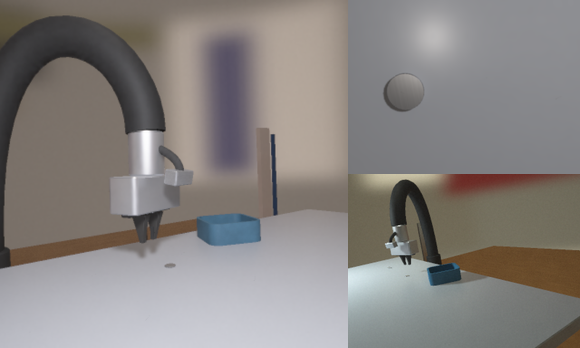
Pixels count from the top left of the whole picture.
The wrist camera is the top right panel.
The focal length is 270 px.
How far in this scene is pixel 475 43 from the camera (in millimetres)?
141

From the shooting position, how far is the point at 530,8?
14.0 cm

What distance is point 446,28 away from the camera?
0.453ft

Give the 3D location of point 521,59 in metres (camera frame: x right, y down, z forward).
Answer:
(0.030, -0.014, 0.145)

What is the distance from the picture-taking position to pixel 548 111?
15.3 centimetres

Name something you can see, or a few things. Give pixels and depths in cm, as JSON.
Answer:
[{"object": "coin", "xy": [405, 91], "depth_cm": 14.1}]

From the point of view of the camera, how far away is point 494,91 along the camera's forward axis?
0.148m

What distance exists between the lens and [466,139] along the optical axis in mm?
152

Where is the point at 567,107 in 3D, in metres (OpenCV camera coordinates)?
(0.056, 0.011, 0.153)

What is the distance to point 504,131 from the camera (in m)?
0.153

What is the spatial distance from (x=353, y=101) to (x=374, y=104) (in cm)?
1.1

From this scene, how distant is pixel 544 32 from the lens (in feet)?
0.470
